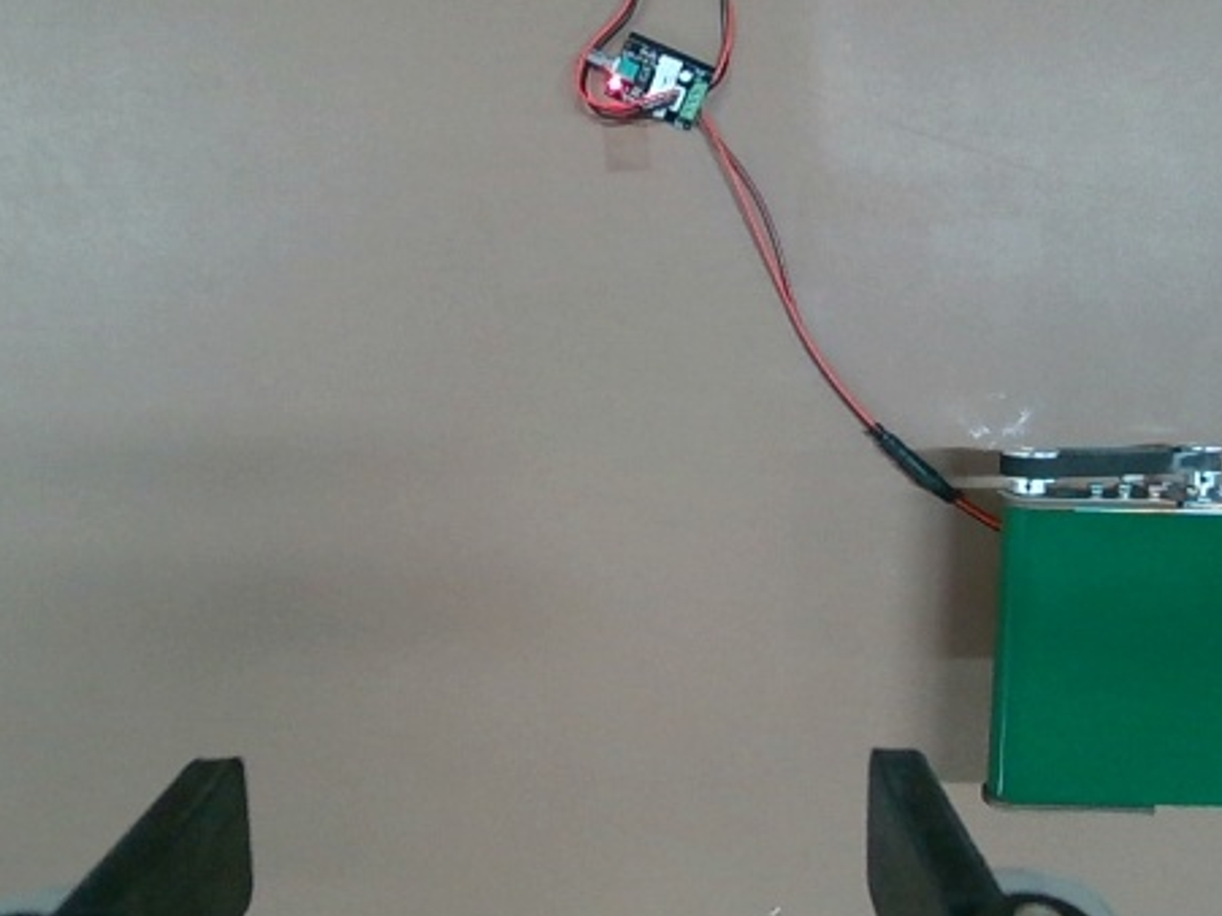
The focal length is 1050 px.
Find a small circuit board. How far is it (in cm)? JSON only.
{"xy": [657, 77], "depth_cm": 54.1}
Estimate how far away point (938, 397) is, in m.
0.569
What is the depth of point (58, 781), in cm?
59.1
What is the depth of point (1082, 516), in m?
0.506
